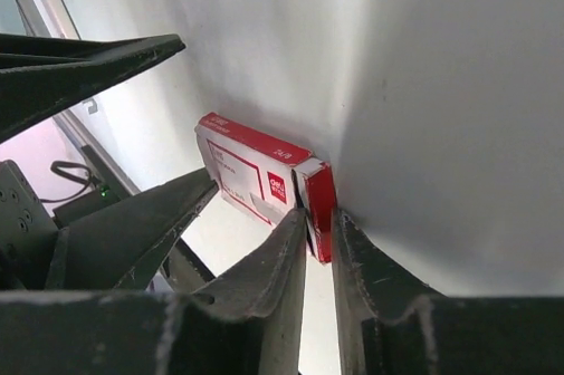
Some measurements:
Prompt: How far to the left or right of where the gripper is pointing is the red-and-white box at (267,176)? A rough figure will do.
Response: Left 2 cm.

